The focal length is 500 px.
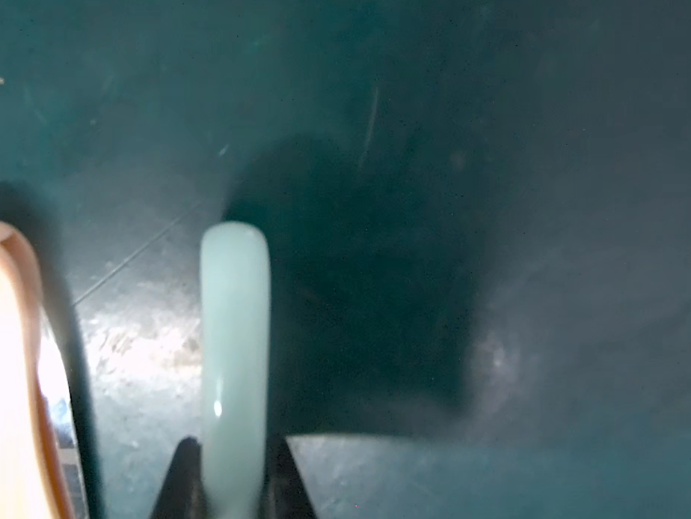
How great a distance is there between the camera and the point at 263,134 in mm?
84

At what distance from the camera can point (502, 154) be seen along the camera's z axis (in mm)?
88

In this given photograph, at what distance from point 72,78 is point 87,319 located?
0.05 meters

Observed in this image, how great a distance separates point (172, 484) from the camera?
0.265 ft

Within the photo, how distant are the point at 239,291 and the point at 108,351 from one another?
4.1cm

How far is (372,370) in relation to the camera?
10.2cm

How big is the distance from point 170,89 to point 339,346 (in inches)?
2.12

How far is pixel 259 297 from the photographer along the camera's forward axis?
0.08 metres

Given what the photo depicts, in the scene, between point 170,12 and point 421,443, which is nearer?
point 170,12

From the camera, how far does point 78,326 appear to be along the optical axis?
9.7cm

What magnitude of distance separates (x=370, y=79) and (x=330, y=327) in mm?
42

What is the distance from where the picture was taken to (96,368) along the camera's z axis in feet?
0.33

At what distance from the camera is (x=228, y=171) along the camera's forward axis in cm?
8.7

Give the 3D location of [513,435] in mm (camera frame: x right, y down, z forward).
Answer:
(28, 29, 107)

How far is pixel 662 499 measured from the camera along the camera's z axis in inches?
4.43

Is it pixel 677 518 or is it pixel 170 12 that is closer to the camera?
pixel 170 12

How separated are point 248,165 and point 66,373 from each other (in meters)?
0.06

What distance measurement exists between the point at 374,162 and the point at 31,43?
0.209 feet

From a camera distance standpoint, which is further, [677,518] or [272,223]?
[677,518]

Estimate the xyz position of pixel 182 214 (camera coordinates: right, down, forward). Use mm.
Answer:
(-30, -8, 89)

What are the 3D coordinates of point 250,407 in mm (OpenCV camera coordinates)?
(-16, 22, 82)
